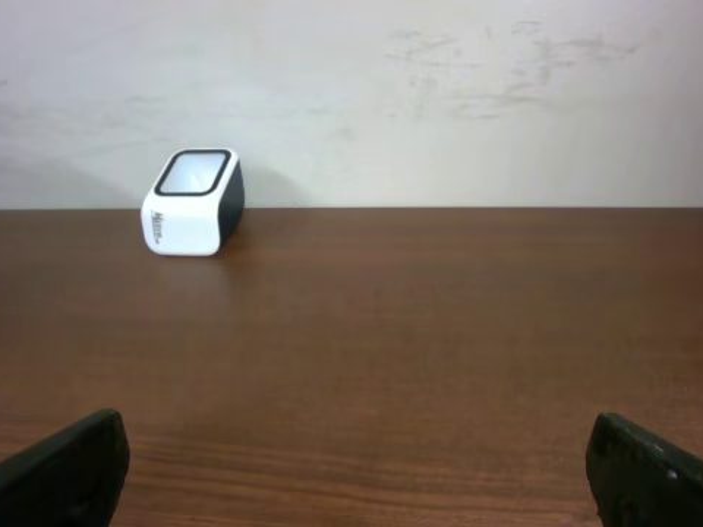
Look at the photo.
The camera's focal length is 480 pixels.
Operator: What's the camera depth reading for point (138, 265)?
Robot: around 52.0 cm
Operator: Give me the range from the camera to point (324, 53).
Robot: around 54.5 cm
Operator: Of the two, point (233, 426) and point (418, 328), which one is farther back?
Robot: point (418, 328)
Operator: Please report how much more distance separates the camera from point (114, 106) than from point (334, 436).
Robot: around 30.2 cm
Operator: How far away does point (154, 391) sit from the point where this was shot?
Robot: around 34.9 cm
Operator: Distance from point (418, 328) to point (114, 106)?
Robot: around 48.8 cm
